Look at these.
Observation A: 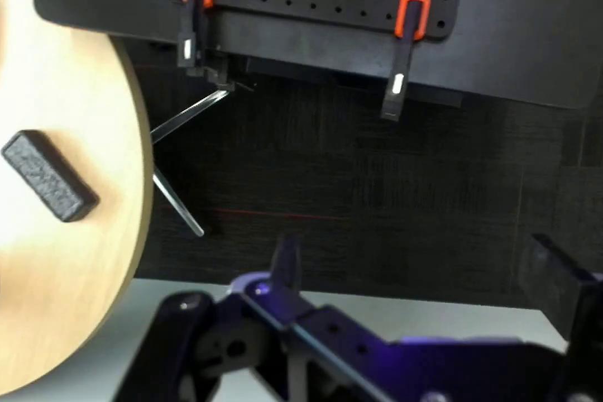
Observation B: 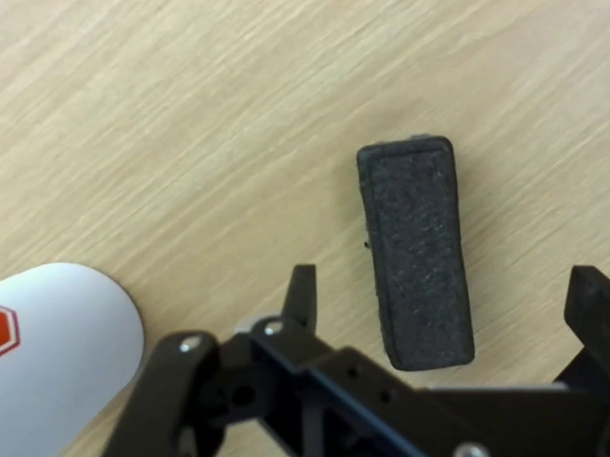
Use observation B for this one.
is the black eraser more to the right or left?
right

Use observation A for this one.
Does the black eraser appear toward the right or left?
left

